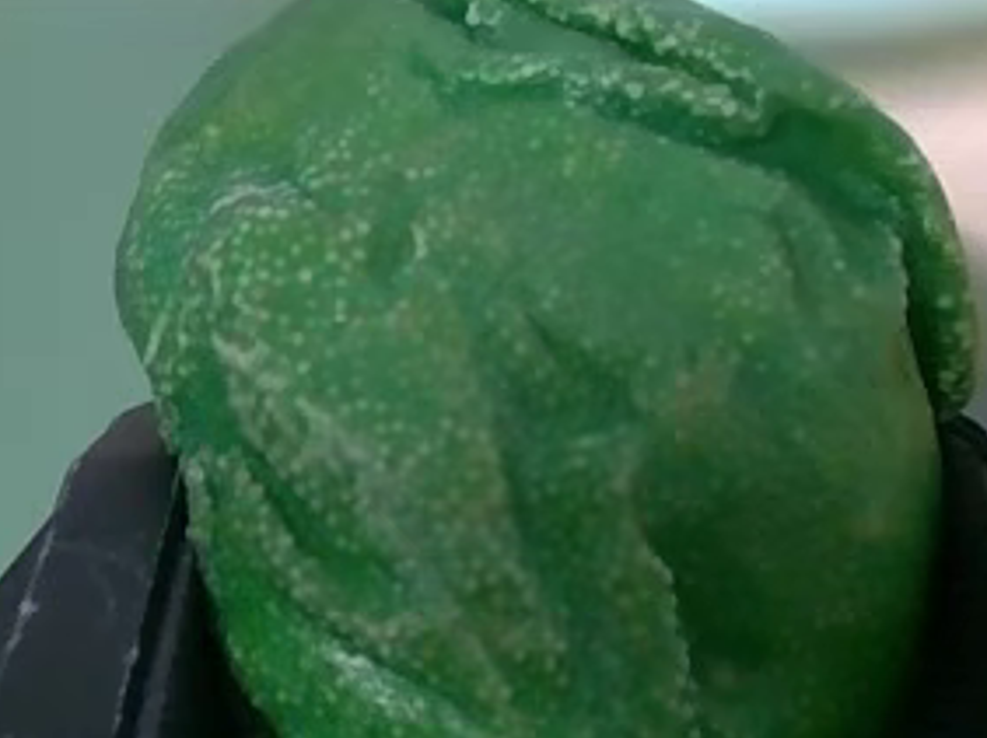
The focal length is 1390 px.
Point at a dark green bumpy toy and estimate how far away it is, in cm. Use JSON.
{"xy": [551, 323], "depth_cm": 6.6}
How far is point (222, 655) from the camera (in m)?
0.073
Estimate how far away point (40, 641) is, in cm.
6.7
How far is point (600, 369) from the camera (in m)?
0.065
